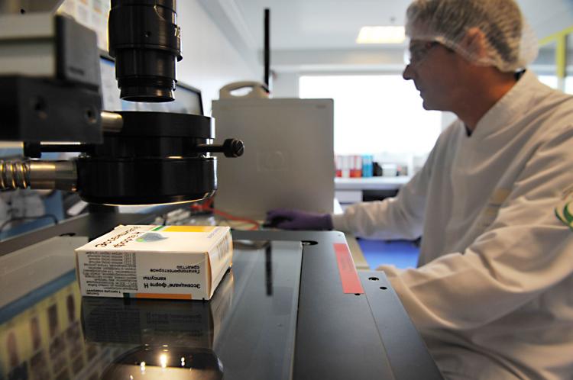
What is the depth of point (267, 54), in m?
1.712
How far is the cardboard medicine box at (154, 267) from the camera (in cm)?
39.6
